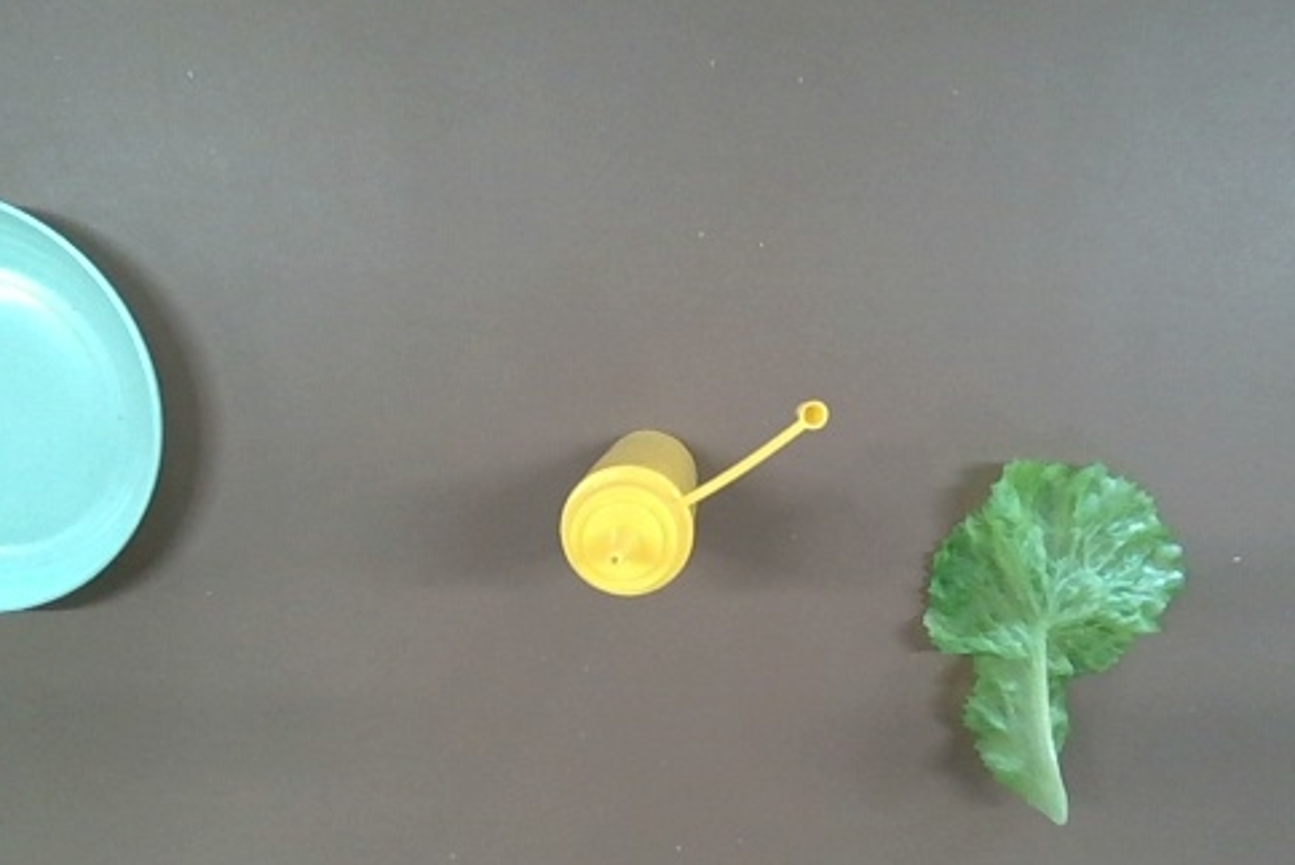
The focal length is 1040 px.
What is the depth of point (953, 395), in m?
0.489
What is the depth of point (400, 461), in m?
0.507
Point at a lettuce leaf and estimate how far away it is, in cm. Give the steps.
Pixel: (1060, 569)
Opposite edges: (976, 738), (1106, 471)
Span in pixels = sqrt((1106 - 976)^2 + (738 - 471)^2) = 297 px
Physical span ≈ 14.1 cm
Distance from the camera = focal length * physical span / span in pixels = 1040 * 14.1 / 297 = 49.4 cm
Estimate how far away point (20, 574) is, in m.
0.512
